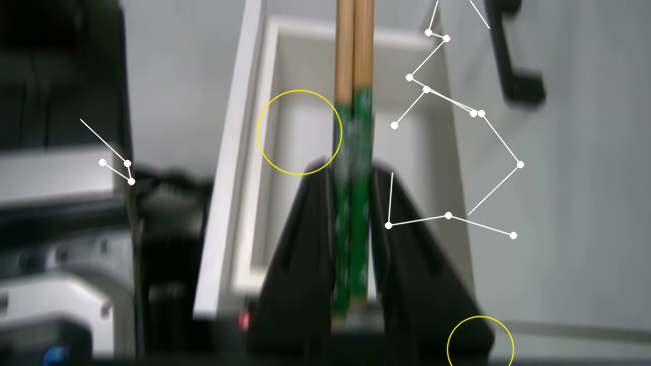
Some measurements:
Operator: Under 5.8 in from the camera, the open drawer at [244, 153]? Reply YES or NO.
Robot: NO
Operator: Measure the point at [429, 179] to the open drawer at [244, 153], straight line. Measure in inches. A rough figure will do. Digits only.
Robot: 12
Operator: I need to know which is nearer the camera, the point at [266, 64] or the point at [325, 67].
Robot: point at [266, 64]
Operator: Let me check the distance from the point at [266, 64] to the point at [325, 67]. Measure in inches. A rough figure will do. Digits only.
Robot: 4
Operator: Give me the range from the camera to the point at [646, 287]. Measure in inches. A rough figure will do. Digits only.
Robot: 5
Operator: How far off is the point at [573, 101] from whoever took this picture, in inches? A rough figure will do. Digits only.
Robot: 7
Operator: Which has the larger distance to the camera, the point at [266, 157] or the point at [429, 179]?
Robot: point at [429, 179]
